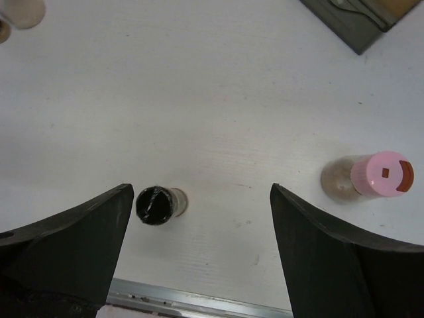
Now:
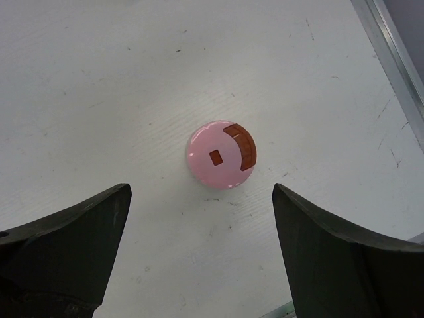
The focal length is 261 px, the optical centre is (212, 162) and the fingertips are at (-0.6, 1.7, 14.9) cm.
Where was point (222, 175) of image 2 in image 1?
[383, 185]
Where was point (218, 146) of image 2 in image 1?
[391, 167]
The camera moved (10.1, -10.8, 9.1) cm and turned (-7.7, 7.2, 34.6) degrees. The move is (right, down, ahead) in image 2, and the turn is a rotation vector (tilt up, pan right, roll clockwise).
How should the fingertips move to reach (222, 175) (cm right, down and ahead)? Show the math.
Same point in image 1: (383, 185)
Lens distortion: small
Without the rotation = (383, 185) rotated by (7.7, -7.2, -34.6) degrees = (318, 64)
Disparity in y = 64 - 175 = -111 px
Pixels from centre = 64 - 162 = -98 px
Depth = (focal length * move down - pixels from centre * move ahead) / disparity = (261 * (-10.8) - (-98) * 9.1) / (-111) = (-2818.8 - (-891.8)) / (-111) = -1927 / (-111) = 17.4 cm
Right of the camera = (x - centre x) * depth / focal length = (222 - 212) * 17.4 / 261 = 0.7 cm
Down from the camera = (y - centre y) * depth / focal length = (175 - 162) * 17.4 / 261 = 0.9 cm
Offset = (right, down, depth) - fingertips = (0.7, 0.9, 17.4) - (-0.6, 1.7, 14.9) = (1.3, -0.8, 2.5) cm
Between the fingers? no
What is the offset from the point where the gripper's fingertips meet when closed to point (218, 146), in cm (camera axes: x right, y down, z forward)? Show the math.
Same point in image 1: (391, 167)
Lens distortion: small
Without the rotation = (391, 167) rotated by (7.7, -7.2, -34.6) degrees = (316, 45)
Disparity in y = 45 - 146 = -101 px
Pixels from centre = 45 - 162 = -117 px
Depth = (focal length * move down - pixels from centre * move ahead) / disparity = (261 * (-10.8) - (-117) * 9.1) / (-101) = (-2818.8 - (-1064.7)) / (-101) = -1754.1 / (-101) = 17.4 cm
Right of the camera = (x - centre x) * depth / focal length = (218 - 212) * 17.4 / 261 = 0.4 cm
Down from the camera = (y - centre y) * depth / focal length = (146 - 162) * 17.4 / 261 = -1.1 cm
Offset = (right, down, depth) - fingertips = (0.4, -1.1, 17.4) - (-0.6, 1.7, 14.9) = (1.0, -2.8, 2.5) cm
Between the fingers? no
